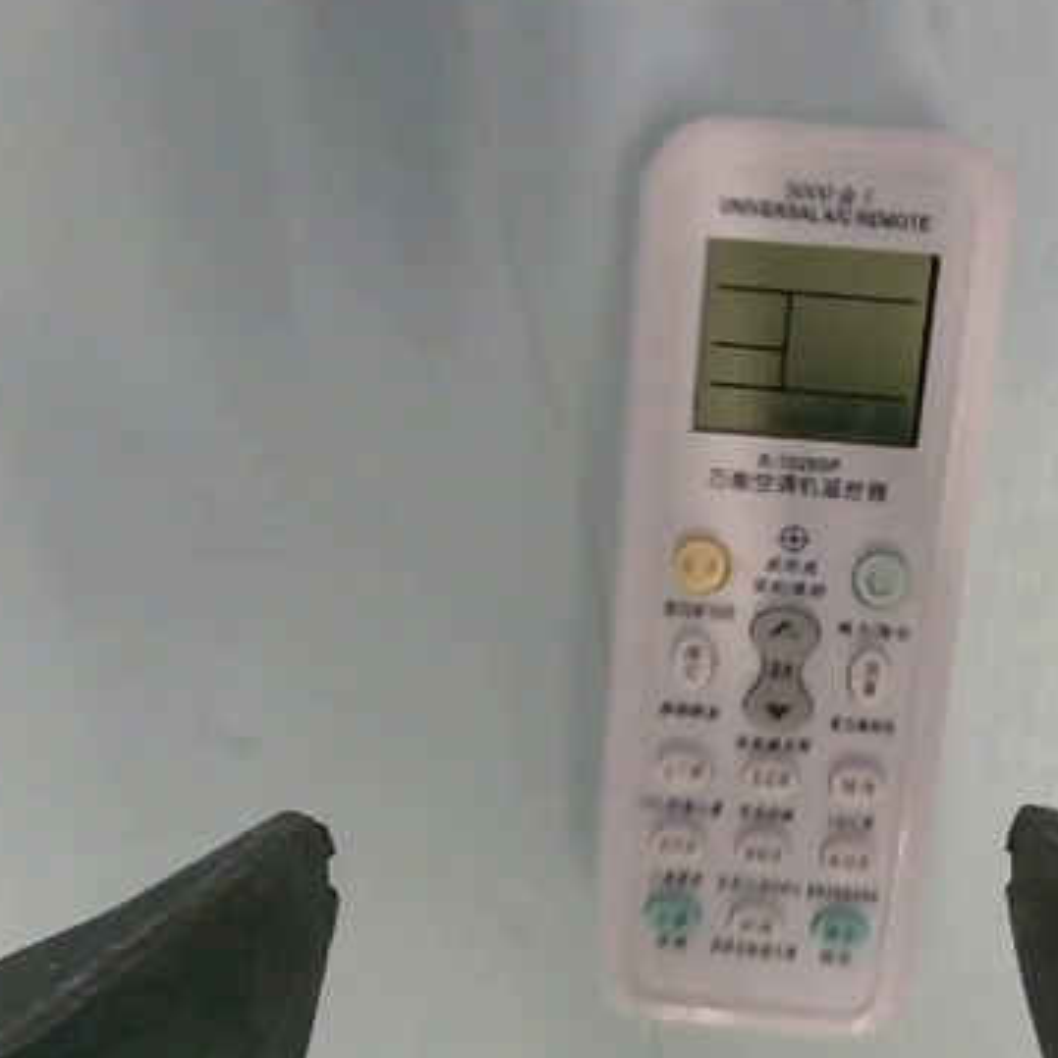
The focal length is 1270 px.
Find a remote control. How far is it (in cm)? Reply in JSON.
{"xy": [823, 234], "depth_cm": 17.0}
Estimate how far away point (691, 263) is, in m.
0.173
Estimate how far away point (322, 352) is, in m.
0.193
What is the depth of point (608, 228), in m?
0.186
